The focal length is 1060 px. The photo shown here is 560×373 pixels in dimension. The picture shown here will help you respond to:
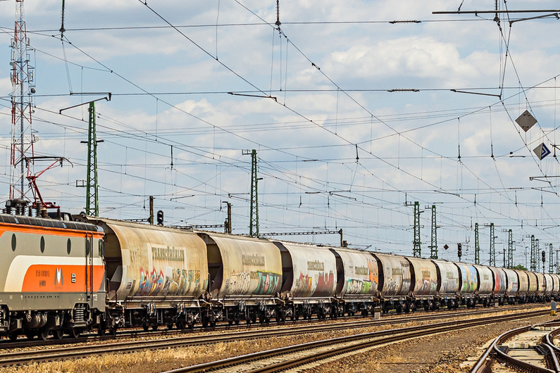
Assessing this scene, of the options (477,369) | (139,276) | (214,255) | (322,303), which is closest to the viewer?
(477,369)

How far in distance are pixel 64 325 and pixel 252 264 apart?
1590cm

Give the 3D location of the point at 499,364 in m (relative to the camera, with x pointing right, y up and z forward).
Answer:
(5.64, -4.61, 27.79)

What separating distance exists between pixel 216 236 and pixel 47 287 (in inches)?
581

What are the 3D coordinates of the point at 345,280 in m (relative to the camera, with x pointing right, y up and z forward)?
(3.60, -5.21, 58.94)

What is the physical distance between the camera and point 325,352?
30179 mm

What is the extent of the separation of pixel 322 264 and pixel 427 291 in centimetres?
2228

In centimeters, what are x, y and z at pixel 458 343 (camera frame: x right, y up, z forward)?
(617, -546, 3735)

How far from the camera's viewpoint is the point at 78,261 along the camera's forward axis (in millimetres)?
32379

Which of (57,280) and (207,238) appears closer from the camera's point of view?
(57,280)

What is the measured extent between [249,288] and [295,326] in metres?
2.64

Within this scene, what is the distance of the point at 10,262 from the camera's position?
28.3 m

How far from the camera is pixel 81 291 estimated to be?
108 ft

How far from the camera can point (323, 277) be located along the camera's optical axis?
2204 inches

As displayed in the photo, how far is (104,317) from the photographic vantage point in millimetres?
35588

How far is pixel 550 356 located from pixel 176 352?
10152 millimetres

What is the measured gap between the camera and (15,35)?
156 feet

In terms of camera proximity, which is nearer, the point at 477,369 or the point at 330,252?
the point at 477,369

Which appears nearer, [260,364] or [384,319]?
[260,364]

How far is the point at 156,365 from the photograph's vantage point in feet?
80.7

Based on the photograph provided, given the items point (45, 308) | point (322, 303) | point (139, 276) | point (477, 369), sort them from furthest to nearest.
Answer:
point (322, 303), point (139, 276), point (45, 308), point (477, 369)

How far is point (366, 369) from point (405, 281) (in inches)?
1786

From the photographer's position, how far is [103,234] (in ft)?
114
